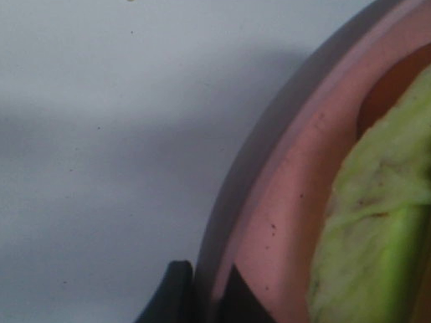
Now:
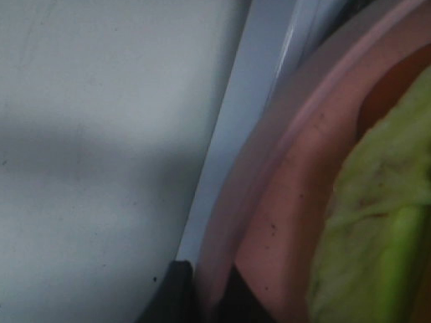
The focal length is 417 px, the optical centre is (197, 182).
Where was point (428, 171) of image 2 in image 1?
moved
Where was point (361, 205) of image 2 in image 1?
moved
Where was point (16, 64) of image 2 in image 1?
out of view
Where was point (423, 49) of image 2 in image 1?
moved
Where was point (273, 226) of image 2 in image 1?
moved
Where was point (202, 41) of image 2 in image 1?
out of view
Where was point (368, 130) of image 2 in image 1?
moved
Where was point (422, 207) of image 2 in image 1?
moved
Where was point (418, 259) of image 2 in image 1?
moved
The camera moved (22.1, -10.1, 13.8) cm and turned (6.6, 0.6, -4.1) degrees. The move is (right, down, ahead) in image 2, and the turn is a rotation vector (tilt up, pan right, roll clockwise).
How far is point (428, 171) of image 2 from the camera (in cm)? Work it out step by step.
Same point in image 1: it moved, so can't triangulate
Estimated depth ≈ 11.2 cm
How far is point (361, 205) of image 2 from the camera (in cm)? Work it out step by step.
Same point in image 1: it moved, so can't triangulate
Estimated depth ≈ 11.8 cm
